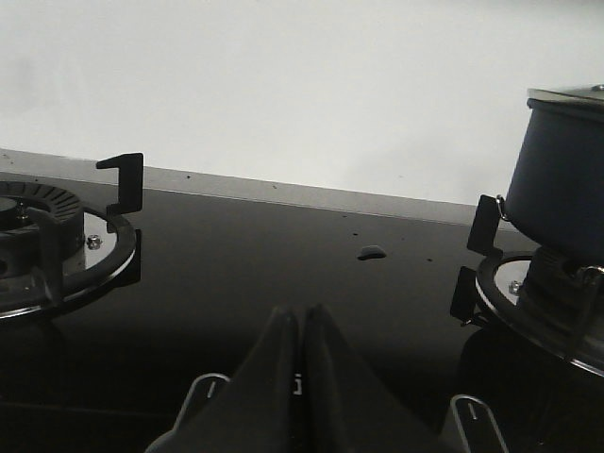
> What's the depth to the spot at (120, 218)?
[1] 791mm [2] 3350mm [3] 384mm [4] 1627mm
3
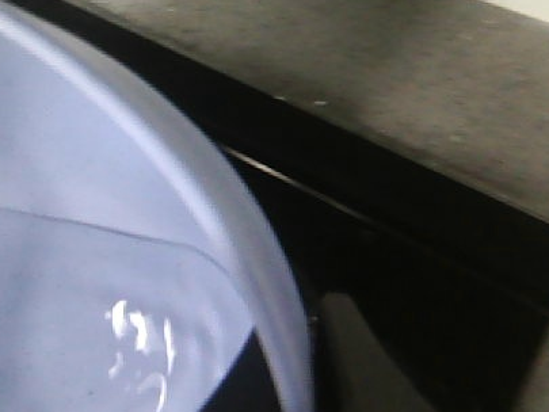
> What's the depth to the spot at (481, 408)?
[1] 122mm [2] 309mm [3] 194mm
2
